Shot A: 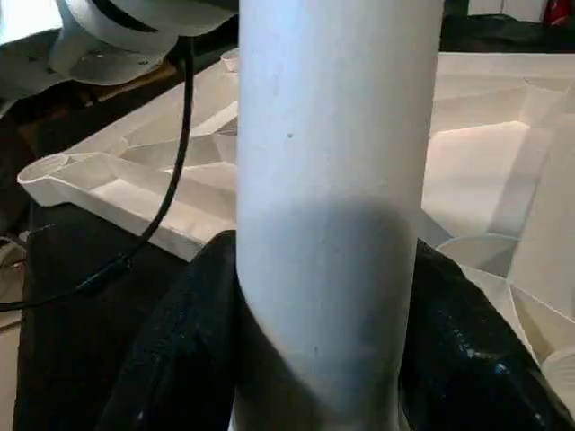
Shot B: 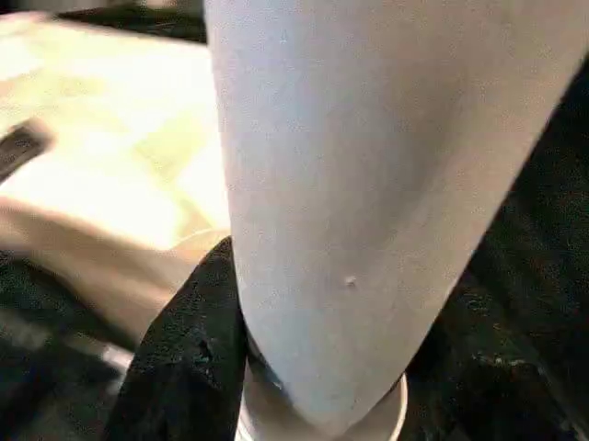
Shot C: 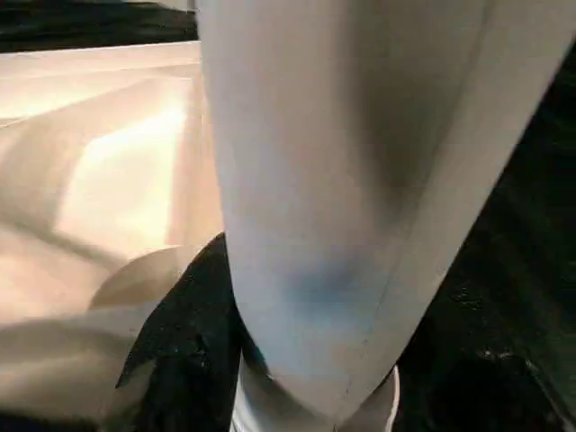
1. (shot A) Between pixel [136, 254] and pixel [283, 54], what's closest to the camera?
Pixel [283, 54].
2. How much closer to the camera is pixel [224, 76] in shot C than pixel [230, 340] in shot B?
0.026 m.
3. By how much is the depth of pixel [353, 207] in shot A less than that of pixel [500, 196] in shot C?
0.148 m.
